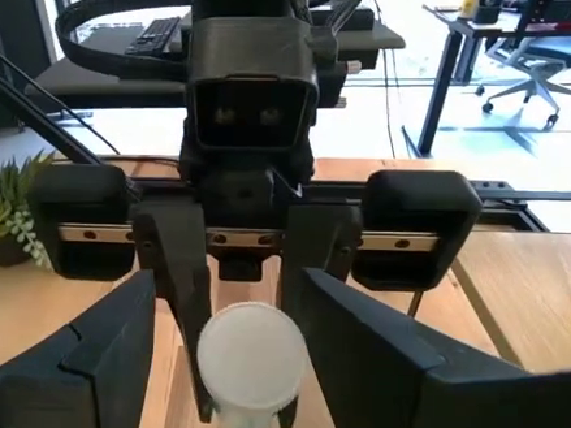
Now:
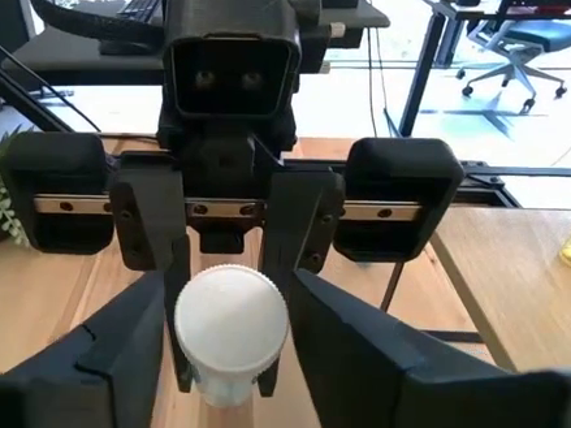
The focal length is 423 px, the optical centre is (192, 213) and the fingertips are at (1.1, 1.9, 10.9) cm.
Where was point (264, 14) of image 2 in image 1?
[282, 56]
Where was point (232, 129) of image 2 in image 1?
[251, 162]
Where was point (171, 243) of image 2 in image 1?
[192, 275]
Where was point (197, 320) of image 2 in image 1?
[218, 356]
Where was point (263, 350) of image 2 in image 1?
[283, 387]
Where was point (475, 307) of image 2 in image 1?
[498, 334]
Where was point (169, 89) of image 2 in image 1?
[190, 123]
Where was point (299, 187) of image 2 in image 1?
[316, 220]
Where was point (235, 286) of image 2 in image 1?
[255, 324]
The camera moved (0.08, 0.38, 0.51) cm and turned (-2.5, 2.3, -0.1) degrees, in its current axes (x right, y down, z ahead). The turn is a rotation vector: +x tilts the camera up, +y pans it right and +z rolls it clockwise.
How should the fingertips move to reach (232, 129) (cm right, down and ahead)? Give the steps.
Same point in image 1: (251, 162)
Lens distortion: small, but there's too little parallax to triangulate reliably
Depth by eye ≈ 18.1 cm
Right of the camera = (x - centre x) * depth / focal length = (232 - 192) * 18.1 / 423 = 1.7 cm
Down from the camera = (y - centre y) * depth / focal length = (129 - 213) * 18.1 / 423 = -3.6 cm
Offset = (right, down, depth) - fingertips = (1.7, -3.6, 18.1) - (1.1, 1.9, 10.9) = (0.6, -5.5, 7.2) cm
Between the fingers? no
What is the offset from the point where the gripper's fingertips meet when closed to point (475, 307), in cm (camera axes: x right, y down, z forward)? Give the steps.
Same point in image 1: (498, 334)
Lens distortion: small
Without the rotation = (498, 334) rotated by (2.5, -2.3, 0.1) degrees = (469, 312)
Parallax in x = 469 - 475 = -6 px, too small to triangulate
Depth by eye ≈ 23.9 cm
Right of the camera = (x - centre x) * depth / focal length = (475 - 192) * 23.9 / 423 = 16.0 cm
Down from the camera = (y - centre y) * depth / focal length = (307 - 213) * 23.9 / 423 = 5.3 cm
Offset = (right, down, depth) - fingertips = (16.0, 5.3, 23.9) - (1.1, 1.9, 10.9) = (14.9, 3.4, 13.0) cm
Between the fingers? no
